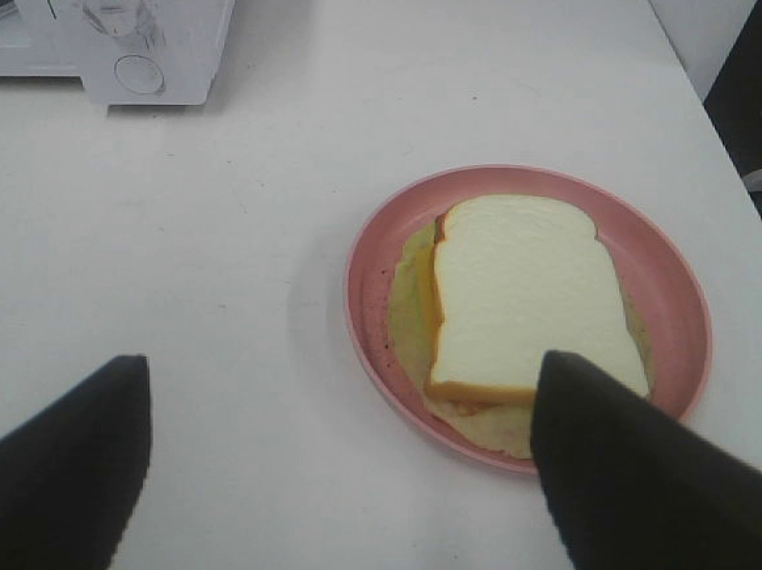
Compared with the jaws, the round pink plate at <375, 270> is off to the right.
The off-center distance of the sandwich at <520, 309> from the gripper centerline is 10.0 cm to the right.
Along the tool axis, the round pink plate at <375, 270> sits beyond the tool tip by 28.4 cm.
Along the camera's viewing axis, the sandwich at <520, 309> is 35.2 cm out.
